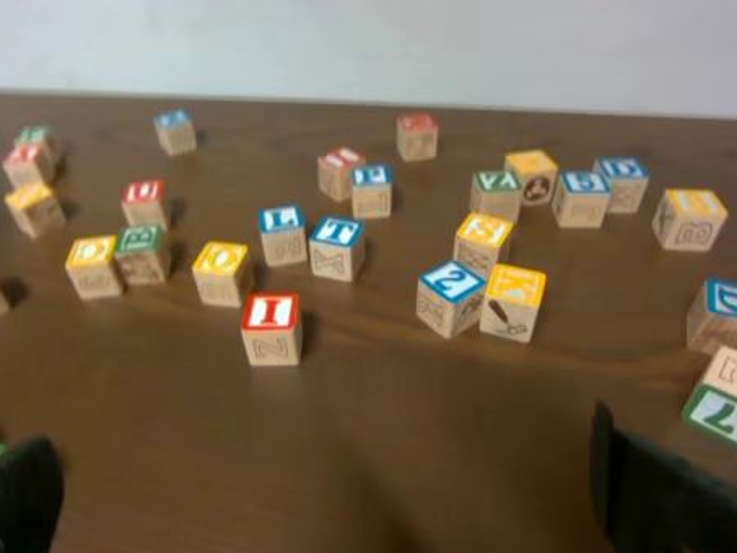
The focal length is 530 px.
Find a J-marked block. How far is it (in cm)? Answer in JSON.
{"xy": [690, 217], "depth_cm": 34.9}
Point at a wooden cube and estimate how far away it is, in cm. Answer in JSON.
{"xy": [734, 405], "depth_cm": 24.2}
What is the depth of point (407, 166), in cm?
47.0
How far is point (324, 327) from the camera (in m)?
0.332
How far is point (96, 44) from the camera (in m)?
0.628
